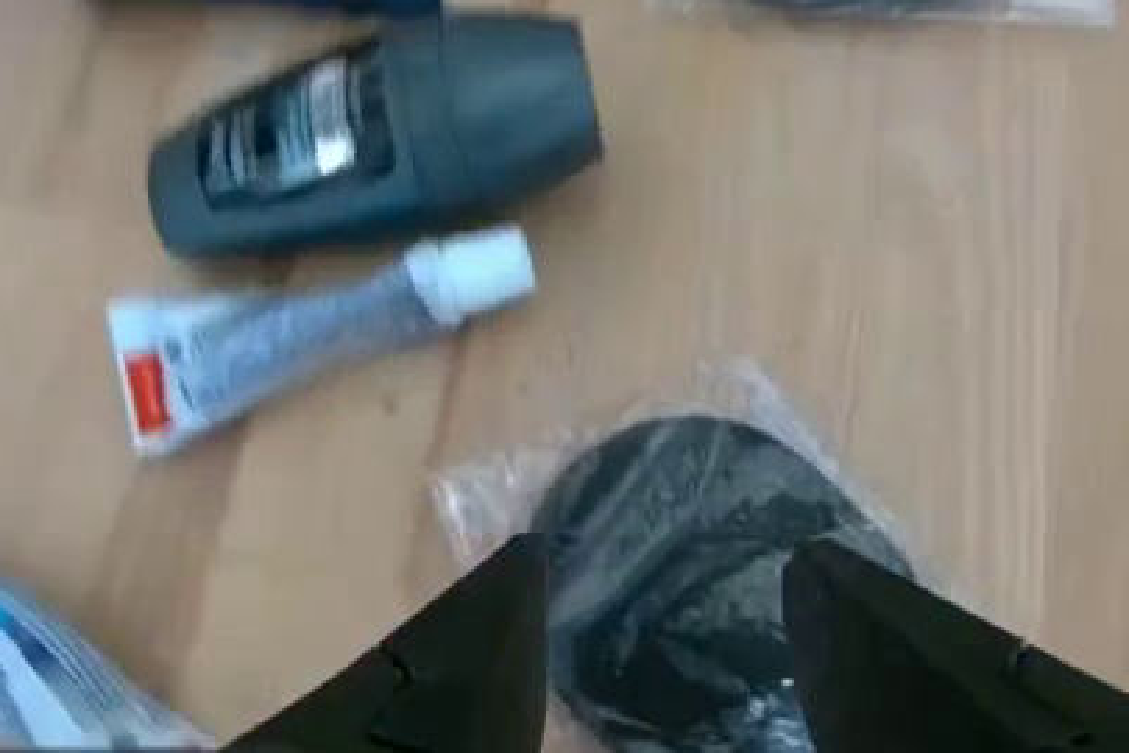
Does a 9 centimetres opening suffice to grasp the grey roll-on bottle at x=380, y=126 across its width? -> Yes.
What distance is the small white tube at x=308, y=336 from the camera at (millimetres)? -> 195 millimetres.
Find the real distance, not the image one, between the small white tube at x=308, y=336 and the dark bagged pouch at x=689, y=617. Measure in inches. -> 4.0 inches.
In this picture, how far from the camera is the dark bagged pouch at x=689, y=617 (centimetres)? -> 18.8 centimetres.
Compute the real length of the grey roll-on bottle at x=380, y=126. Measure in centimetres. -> 10.4 centimetres.
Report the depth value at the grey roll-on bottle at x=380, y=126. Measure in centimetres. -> 19.0 centimetres.
